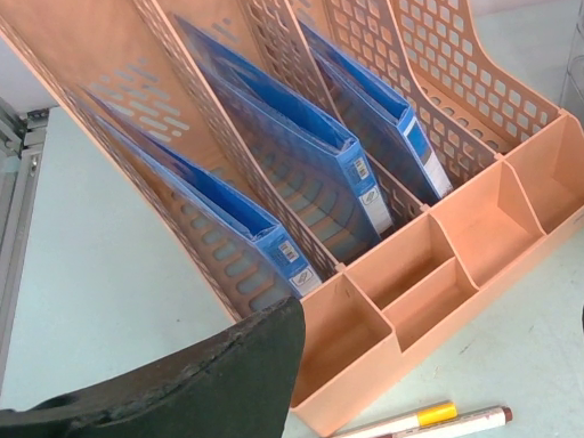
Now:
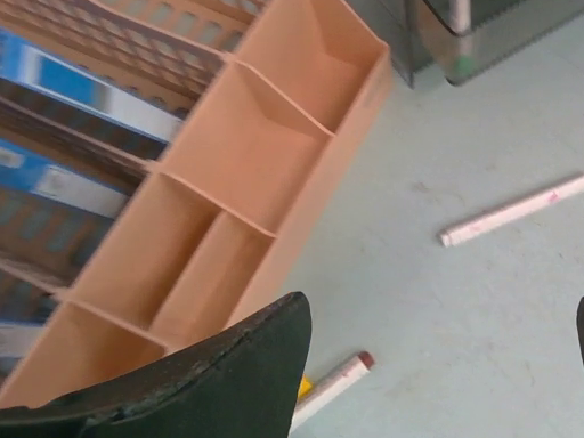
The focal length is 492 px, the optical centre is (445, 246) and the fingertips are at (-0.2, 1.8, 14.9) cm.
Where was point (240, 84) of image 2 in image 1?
[497, 176]
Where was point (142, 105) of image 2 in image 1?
[440, 169]
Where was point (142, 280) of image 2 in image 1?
[377, 283]
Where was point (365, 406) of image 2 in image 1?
out of view
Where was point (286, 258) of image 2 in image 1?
[473, 310]
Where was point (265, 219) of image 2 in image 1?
[471, 276]
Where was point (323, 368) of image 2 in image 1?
[469, 406]
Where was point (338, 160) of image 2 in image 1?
[537, 254]
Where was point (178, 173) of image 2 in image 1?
[438, 218]
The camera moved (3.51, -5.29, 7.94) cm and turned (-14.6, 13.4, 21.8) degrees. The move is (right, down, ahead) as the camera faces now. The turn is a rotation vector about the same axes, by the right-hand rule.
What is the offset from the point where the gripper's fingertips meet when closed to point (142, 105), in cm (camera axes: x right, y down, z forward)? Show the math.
Match in image 1: (440, 169)
Lens distortion: small
With the camera's turn undone = (440, 169) rotated by (14.6, -13.4, -21.8) degrees = (262, 61)
Shift in x = 262 - 142 = 120 px
Pixels from centre = 262 - 445 = -183 px
Depth = (focal length * move right - pixels from centre * move ahead) / shift = (492 * 3.51 - (-183) * 7.94) / 120 = (1726.92 - (-1453.02)) / 120 = 3179.94 / 120 = 26.5 cm
Right of the camera ~ -16.5 cm
Down from the camera ~ -7.7 cm
From the fingertips = (right, down, depth) - fingertips = (-16.5, -7.7, 26.5) - (-0.2, 1.8, 14.9) = (-16.3, -9.5, 11.6) cm
Would the fingertips close on that exact spot? no
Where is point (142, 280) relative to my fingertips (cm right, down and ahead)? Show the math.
Match in image 1: (377, 283)
Lens distortion: small
With the camera's turn undone = (377, 283) rotated by (14.6, -13.4, -21.8) degrees = (251, 205)
Shift in x = 251 - 142 = 109 px
Pixels from centre = 251 - 445 = -194 px
Depth = (focal length * move right - pixels from centre * move ahead) / shift = (492 * 3.51 - (-194) * 7.94) / 109 = (1726.92 - (-1540.36)) / 109 = 3267.28 / 109 = 30.0 cm
Right of the camera ~ -18.7 cm
Down from the camera ~ 2.0 cm
From the fingertips = (right, down, depth) - fingertips = (-18.7, 2.0, 30.0) - (-0.2, 1.8, 14.9) = (-18.5, 0.2, 15.1) cm
Would the fingertips close on that exact spot? no
